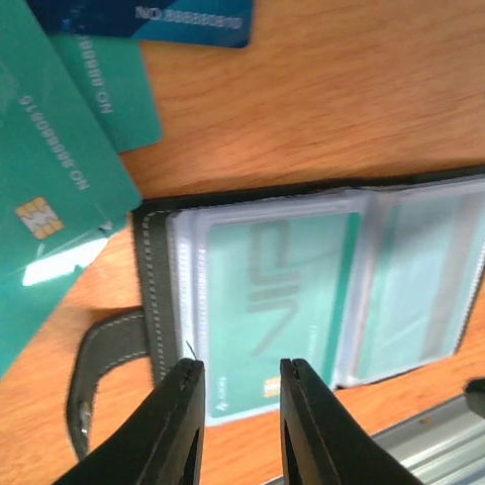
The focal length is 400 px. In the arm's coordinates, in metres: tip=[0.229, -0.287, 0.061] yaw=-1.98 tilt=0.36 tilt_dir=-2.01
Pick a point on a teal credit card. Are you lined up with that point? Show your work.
Teal credit card: pixel (274, 287)
Where the gripper would land: (201, 292)
Offset right in the image ≈ 0.026 m
Offset up in the image ≈ -0.003 m
Image right, in the arm's axes = (cos(yaw), sin(yaw)) = (cos(-1.98), sin(-1.98)) = (-0.398, -0.917)
Image up, in the arm's axes = (-sin(yaw), cos(yaw)) = (0.917, -0.398)
Move = offset right × image right + offset up × image up = 0.026 × (-0.398, -0.917) + (-0.003) × (0.917, -0.398) = (-0.013, -0.023) m
Goal = tip + move = (0.229, -0.287) + (-0.013, -0.023) = (0.216, -0.310) m
Length of the move = √((-0.013)² + (-0.023)²) = 0.026 m
Lined up (within 0.02 m)? 0.026 ≥ 0.02, so no
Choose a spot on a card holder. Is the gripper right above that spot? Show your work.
Card holder: pixel (372, 263)
Where the gripper would land: (201, 292)
Offset right in the image ≈ 0.065 m
Offset up in the image ≈ 0.000 m
Image right, in the arm's axes = (cos(yaw), sin(yaw)) = (cos(-1.98), sin(-1.98)) = (-0.398, -0.917)
Image up, in the arm's axes = (-sin(yaw), cos(yaw)) = (0.917, -0.398)
Move = offset right × image right + offset up × image up = 0.065 × (-0.398, -0.917) + 0.000 × (0.917, -0.398) = (-0.026, -0.060) m
Goal = tip + move = (0.229, -0.287) + (-0.026, -0.060) = (0.203, -0.347) m
Length of the move = √((-0.026)² + (-0.060)²) = 0.065 m
Lined up (within 0.02 m)? 0.065 ≥ 0.02, so no
